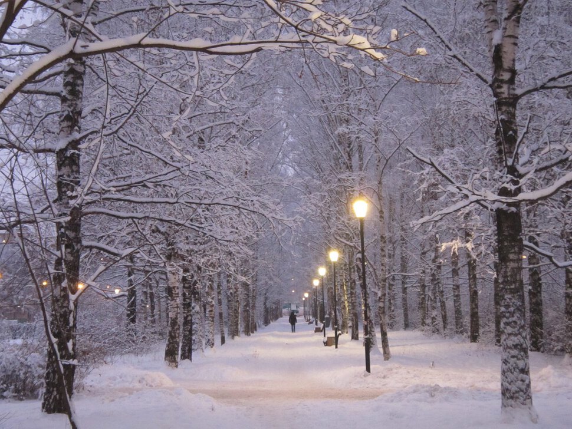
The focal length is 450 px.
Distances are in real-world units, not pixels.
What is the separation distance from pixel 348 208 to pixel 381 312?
520cm

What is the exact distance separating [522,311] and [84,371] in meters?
9.48

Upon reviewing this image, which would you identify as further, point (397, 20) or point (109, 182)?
point (397, 20)

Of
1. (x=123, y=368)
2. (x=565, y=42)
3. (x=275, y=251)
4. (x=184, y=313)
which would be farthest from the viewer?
(x=275, y=251)

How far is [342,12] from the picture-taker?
450cm

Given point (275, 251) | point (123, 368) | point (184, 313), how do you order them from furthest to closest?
1. point (275, 251)
2. point (184, 313)
3. point (123, 368)

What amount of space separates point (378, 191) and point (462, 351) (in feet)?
29.3

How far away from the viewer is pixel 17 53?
26.2 feet

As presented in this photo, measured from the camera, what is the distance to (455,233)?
18.9 m

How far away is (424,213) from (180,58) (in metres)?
23.5

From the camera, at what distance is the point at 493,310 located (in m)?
26.8

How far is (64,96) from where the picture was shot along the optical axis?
324 inches

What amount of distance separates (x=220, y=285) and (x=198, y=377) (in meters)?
19.6

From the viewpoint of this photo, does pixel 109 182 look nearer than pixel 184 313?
Yes

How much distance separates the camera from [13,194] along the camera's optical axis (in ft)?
10.9

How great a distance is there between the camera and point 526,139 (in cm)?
1395

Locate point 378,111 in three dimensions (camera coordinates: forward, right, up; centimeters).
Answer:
(1688, 342, 384)

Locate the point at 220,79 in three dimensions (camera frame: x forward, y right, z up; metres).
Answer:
(8.81, -1.26, 2.61)

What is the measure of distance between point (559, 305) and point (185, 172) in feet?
64.0

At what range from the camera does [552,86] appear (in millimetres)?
7500

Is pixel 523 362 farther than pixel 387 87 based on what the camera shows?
No

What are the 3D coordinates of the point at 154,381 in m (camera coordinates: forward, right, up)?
(11.41, -3.29, -4.19)

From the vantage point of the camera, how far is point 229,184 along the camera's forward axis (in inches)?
410
